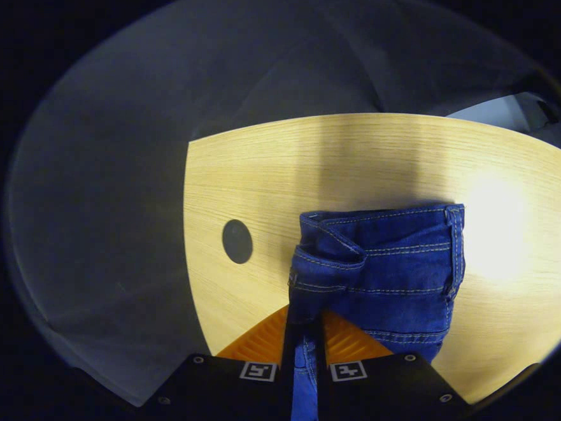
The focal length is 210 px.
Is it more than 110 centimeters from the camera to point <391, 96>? No.
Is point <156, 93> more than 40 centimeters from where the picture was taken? No.
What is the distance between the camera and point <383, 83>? ~40.2 centimeters.
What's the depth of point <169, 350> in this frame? ~23.4 centimeters.
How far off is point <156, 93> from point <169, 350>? ~46.7 centimeters.
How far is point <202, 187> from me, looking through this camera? ~27.7 centimeters.
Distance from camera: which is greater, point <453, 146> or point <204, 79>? Point <204, 79>.
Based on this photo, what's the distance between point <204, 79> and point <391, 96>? ~52.6 centimeters.
